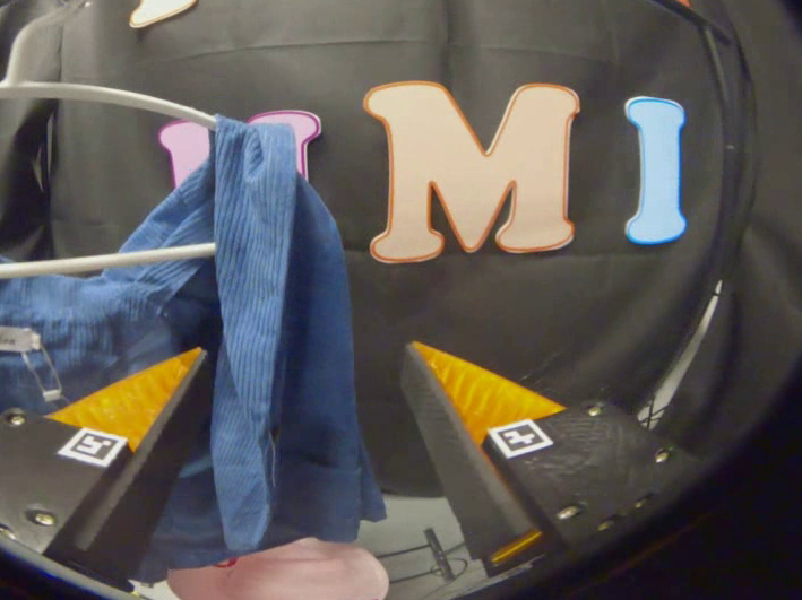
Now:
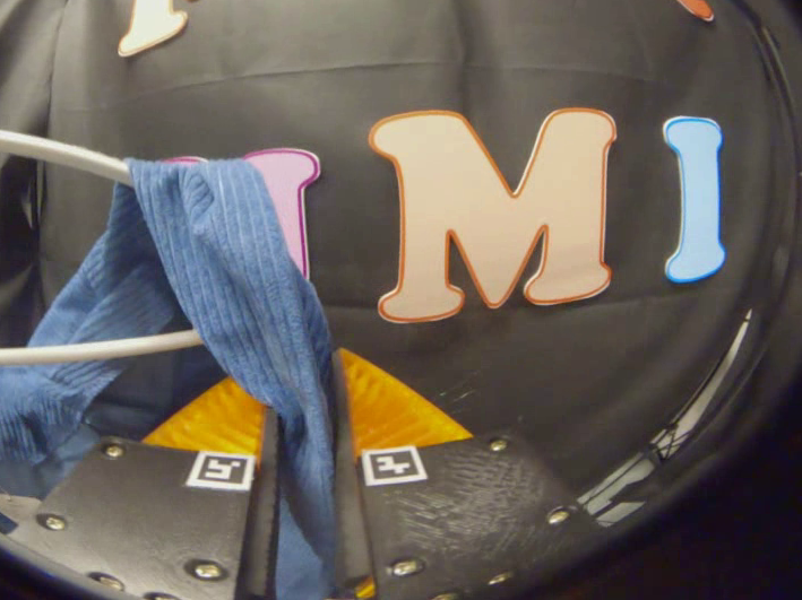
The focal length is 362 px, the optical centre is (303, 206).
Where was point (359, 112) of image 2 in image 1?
[354, 81]
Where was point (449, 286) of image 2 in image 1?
[431, 231]
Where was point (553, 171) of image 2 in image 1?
[521, 136]
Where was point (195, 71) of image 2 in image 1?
[208, 42]
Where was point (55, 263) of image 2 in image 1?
[68, 222]
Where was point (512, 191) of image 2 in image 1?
[485, 151]
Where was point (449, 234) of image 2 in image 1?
[431, 186]
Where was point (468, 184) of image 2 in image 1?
[448, 145]
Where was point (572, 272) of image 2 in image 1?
[539, 225]
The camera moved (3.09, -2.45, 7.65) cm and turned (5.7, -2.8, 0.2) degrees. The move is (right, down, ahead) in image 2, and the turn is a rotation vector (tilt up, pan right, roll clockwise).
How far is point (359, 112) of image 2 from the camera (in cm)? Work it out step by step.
In image 1: (354, 81)
Lens distortion: too large to triangulate
Depth ≈ 45.5 cm
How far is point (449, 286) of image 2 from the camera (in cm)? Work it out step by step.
In image 1: (431, 231)
Lens distortion: too large to triangulate
Depth ≈ 43.1 cm
